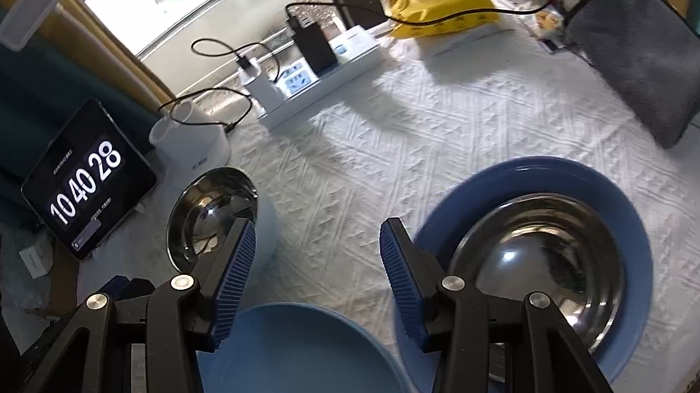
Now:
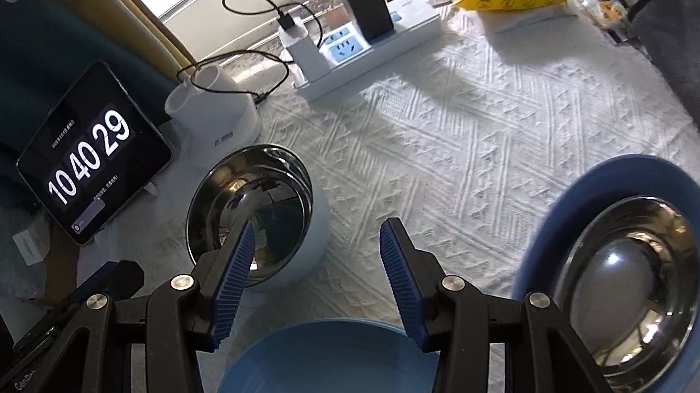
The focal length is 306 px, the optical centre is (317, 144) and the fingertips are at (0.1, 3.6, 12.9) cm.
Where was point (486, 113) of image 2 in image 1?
[415, 130]
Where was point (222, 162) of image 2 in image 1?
[193, 183]
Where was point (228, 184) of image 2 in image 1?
[198, 201]
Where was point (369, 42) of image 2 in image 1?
[317, 74]
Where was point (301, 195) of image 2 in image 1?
[251, 207]
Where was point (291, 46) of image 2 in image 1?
[248, 84]
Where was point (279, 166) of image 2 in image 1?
[234, 185]
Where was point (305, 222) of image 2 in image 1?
[255, 229]
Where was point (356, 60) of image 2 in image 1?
[306, 91]
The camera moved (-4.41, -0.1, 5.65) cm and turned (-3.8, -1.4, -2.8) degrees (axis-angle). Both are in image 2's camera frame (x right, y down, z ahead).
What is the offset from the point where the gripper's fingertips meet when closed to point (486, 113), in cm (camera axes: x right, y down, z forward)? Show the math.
Same point in image 1: (415, 130)
Lens distortion: too large to triangulate
Depth by eye ≈ 25.0 cm
Right of the camera ≈ 15.6 cm
Down from the camera ≈ -2.8 cm
From the fingertips = (right, down, depth) − fingertips = (15.6, -2.8, 25.0) − (0.1, 3.6, 12.9) = (15.5, -6.4, 12.1) cm
Between the fingers? no
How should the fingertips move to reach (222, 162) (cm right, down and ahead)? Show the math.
Same point in image 1: (193, 183)
Lens distortion: too large to triangulate
Depth by eye ≈ 25.8 cm
Right of the camera ≈ -8.3 cm
Down from the camera ≈ 1.6 cm
From the fingertips = (right, down, depth) − fingertips = (-8.3, 1.6, 25.8) − (0.1, 3.6, 12.9) = (-8.4, -2.0, 12.9) cm
Between the fingers? no
